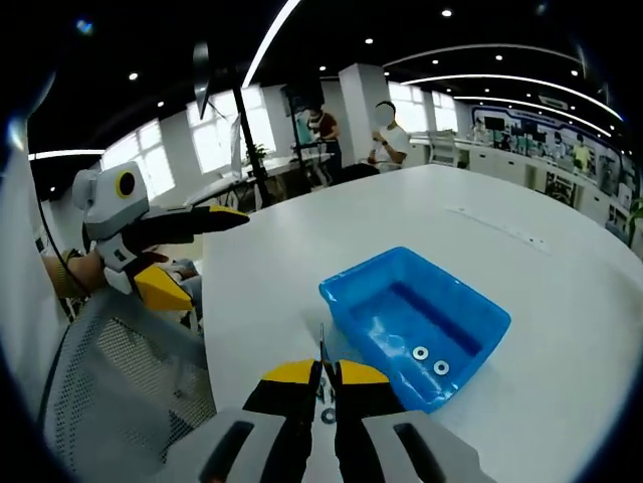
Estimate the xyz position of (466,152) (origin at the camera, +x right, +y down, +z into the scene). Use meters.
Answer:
(1.850, -1.345, 2.084)

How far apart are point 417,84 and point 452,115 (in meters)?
1.85

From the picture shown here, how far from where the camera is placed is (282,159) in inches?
97.65

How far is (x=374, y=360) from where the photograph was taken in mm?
163

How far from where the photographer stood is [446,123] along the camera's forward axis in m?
4.82

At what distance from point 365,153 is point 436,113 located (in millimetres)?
3501

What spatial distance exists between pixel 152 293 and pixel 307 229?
391mm

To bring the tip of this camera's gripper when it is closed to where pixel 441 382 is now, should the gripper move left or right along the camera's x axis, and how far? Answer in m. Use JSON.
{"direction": "right", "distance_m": 0.102}

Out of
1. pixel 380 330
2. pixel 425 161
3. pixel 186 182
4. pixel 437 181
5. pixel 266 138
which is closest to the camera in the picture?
pixel 380 330

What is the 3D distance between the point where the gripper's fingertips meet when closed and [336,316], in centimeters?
9.0

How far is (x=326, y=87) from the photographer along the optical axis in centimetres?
354.3

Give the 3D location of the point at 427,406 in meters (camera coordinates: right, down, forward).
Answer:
(0.065, 0.096, 0.099)

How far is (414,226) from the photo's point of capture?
0.41 meters

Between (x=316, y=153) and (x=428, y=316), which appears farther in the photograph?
(x=316, y=153)

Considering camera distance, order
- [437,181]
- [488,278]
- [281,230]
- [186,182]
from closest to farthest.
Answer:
[488,278], [281,230], [437,181], [186,182]

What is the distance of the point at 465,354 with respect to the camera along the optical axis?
0.16 metres

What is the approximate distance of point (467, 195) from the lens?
525 millimetres

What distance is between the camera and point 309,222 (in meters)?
0.51

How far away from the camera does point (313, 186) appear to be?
235.3cm

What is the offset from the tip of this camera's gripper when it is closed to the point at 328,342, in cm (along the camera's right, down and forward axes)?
(-0.1, 3.3, 9.3)

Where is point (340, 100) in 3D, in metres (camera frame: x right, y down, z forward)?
(0.327, -3.412, 3.761)

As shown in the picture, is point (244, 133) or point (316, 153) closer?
point (244, 133)

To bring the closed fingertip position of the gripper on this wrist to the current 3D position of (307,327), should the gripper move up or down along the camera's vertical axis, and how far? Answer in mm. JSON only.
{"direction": "down", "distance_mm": 23}

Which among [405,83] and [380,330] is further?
[405,83]

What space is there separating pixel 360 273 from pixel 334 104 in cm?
483.3

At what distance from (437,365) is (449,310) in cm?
6.6

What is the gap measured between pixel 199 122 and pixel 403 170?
4013mm
